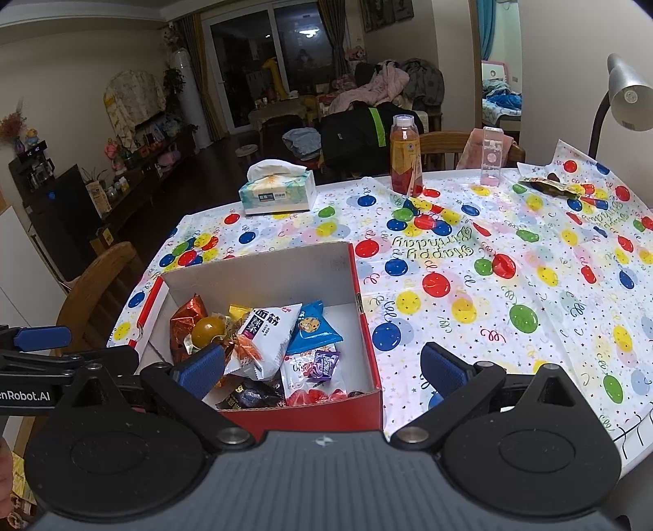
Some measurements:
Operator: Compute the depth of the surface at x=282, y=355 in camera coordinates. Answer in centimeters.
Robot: 33.6 centimeters
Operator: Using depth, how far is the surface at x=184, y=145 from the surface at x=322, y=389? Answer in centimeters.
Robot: 435.7 centimeters
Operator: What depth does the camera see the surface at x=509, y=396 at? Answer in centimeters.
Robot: 7.4 centimeters
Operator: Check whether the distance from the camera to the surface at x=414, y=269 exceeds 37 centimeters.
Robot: yes
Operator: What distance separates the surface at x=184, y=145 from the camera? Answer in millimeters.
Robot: 3711 millimeters
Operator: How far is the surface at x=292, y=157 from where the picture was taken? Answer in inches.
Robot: 114.3 inches
